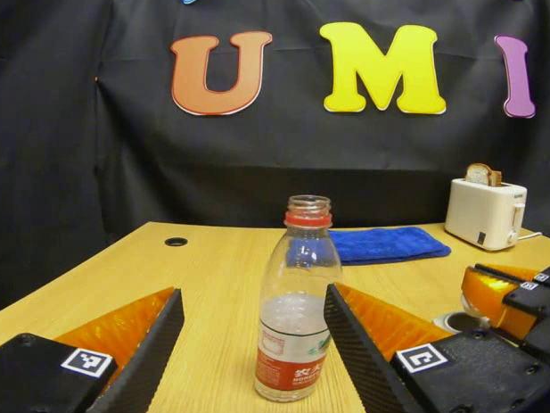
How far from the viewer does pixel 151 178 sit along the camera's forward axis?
0.732 metres

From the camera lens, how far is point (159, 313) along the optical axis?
11.9 centimetres

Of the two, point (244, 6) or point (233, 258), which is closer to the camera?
point (233, 258)

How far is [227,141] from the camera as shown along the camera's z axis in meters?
0.674

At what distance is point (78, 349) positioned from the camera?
7.1 centimetres

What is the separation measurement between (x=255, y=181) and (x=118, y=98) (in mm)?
487

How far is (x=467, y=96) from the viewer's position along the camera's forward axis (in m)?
0.588

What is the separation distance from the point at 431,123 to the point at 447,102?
9.2cm

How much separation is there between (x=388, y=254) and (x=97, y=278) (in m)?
0.505

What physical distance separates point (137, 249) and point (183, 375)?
14.60 inches

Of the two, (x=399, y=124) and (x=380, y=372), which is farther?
(x=399, y=124)

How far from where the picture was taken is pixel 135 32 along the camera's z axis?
2.073ft

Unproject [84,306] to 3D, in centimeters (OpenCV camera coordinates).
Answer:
(-25.1, 16.5, 29.7)

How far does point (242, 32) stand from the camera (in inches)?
24.99

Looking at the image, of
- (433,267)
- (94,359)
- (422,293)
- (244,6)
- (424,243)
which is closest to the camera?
(94,359)

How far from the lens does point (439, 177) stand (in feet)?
2.137

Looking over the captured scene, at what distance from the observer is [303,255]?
6.45 inches

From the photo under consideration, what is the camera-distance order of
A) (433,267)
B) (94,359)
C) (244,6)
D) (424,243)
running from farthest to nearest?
(244,6) → (424,243) → (433,267) → (94,359)

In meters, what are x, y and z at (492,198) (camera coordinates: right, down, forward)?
(0.464, 0.000, 0.470)

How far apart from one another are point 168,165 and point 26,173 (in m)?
0.401

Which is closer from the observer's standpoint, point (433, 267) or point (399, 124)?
point (433, 267)

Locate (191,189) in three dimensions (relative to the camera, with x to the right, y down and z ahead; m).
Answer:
(-0.221, -0.048, 0.718)

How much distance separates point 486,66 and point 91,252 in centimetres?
131.5
